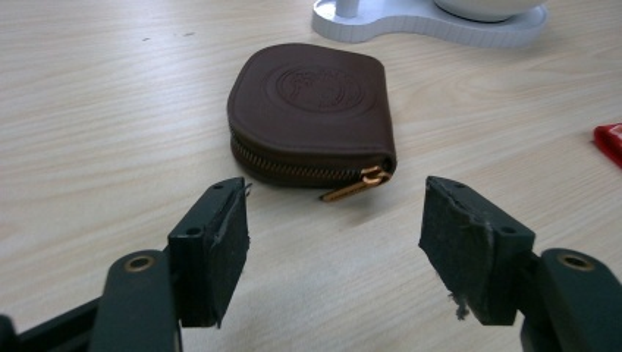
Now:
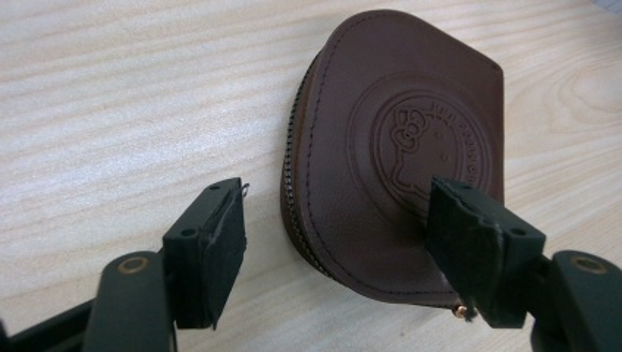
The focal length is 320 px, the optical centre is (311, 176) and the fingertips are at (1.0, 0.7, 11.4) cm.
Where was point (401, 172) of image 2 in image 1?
[302, 97]
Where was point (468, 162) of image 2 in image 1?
[350, 90]
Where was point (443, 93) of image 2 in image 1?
[330, 65]
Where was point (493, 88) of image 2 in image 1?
[371, 65]
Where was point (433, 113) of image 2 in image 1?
[322, 73]
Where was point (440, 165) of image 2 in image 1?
[329, 91]
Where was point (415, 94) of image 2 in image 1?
[308, 66]
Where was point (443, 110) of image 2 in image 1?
[330, 71]
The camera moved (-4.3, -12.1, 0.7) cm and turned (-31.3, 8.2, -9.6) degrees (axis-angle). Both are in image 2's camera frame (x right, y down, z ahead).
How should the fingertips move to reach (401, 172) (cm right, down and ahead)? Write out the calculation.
In image 1: (302, 97)
Lens distortion: small
Without the rotation = (302, 97) rotated by (31.3, -8.2, 9.6) degrees = (280, -154)
Shift in y = -154 - 172 = -326 px
Pixels from centre = -154 - 176 = -330 px
Depth = (focal length * move down - pixels from centre * move ahead) / shift = (320 * (-12.1) - (-330) * 0.7) / (-326) = (-3872 - (-231)) / (-326) = -3641 / (-326) = 11.2 cm
Right of the camera = (x - centre x) * depth / focal length = (401 - 311) * 11.2 / 320 = 3.1 cm
Down from the camera = (y - centre y) * depth / focal length = (172 - 176) * 11.2 / 320 = -0.1 cm
Offset = (right, down, depth) - fingertips = (3.1, -0.1, 11.2) - (1.0, 0.7, 11.4) = (2.1, -0.8, -0.2) cm
Would closing now pinch that exact spot? maybe
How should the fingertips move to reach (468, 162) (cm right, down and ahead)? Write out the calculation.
In image 1: (350, 90)
Lens distortion: small
Without the rotation = (350, 90) rotated by (31.3, -8.2, 9.6) degrees = (346, -147)
Shift in y = -147 - 162 = -309 px
Pixels from centre = -147 - 176 = -323 px
Depth = (focal length * move down - pixels from centre * move ahead) / shift = (320 * (-12.1) - (-323) * 0.7) / (-309) = (-3872 - (-226.1)) / (-309) = -3645.9 / (-309) = 11.8 cm
Right of the camera = (x - centre x) * depth / focal length = (468 - 311) * 11.8 / 320 = 5.8 cm
Down from the camera = (y - centre y) * depth / focal length = (162 - 176) * 11.8 / 320 = -0.5 cm
Offset = (right, down, depth) - fingertips = (5.8, -0.5, 11.8) - (1.0, 0.7, 11.4) = (4.8, -1.2, 0.4) cm
Would closing now pinch that exact spot? maybe
